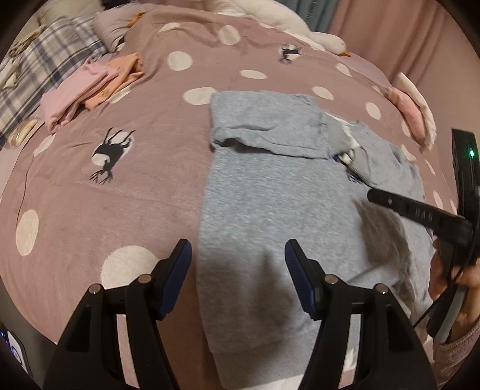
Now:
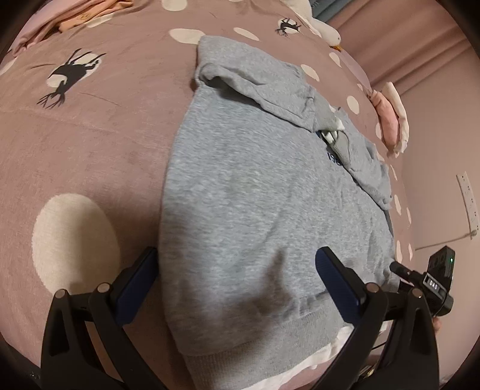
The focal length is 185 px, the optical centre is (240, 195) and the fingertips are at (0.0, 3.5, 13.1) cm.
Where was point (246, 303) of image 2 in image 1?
[263, 316]
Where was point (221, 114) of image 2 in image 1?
[239, 168]
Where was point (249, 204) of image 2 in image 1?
[265, 239]
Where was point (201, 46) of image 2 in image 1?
[212, 105]
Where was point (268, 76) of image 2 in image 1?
[278, 116]
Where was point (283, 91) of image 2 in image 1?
[295, 127]
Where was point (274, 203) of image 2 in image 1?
[287, 236]
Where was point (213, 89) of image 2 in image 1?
[228, 148]
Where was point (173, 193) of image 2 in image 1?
[205, 240]
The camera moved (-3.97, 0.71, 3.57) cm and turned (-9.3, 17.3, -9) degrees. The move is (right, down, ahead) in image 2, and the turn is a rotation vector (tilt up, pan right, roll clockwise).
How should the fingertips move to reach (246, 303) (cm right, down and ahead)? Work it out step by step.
Match in image 1: (263, 316)
Lens distortion: significant, but it mostly cancels in the depth
With the camera's turn undone = (263, 316) rotated by (9.3, -17.3, 9) degrees = (191, 277)
Shift in x = 191 − 246 = -55 px
Pixels from centre = 191 − 240 = -49 px
Depth = (focal length × move right − pixels from centre × move ahead) ÷ shift = (185 × (-3.97) − (-49) × 3.57) ÷ (-55) = (-734.45 − (-174.93)) ÷ (-55) = -559.52 ÷ (-55) = 10.2 cm
Right of the camera ≈ 0.3 cm
Down from the camera ≈ 6.7 cm
Offset = (right, down, depth) − fingertips = (0.3, 6.7, 10.2) − (0.0, 3.5, 13.1) = (0.3, 3.2, -2.9) cm
Between the fingers? no
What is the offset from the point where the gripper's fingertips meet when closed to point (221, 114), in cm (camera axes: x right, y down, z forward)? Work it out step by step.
Match in image 1: (239, 168)
Lens distortion: small
With the camera's turn undone = (239, 168) rotated by (9.3, -17.3, 9) degrees = (187, 130)
Shift in x = 187 − 221 = -34 px
Pixels from centre = 187 − 240 = -53 px
Depth = (focal length × move right − pixels from centre × move ahead) ÷ shift = (185 × (-3.97) − (-53) × 3.57) ÷ (-34) = (-734.45 − (-189.21)) ÷ (-34) = -545.24 ÷ (-34) = 16.0 cm
Right of the camera ≈ -1.8 cm
Down from the camera ≈ -7.6 cm
Offset = (right, down, depth) − fingertips = (-1.8, -7.6, 16.0) − (0.0, 3.5, 13.1) = (-1.8, -11.1, 2.9) cm
Between the fingers? no
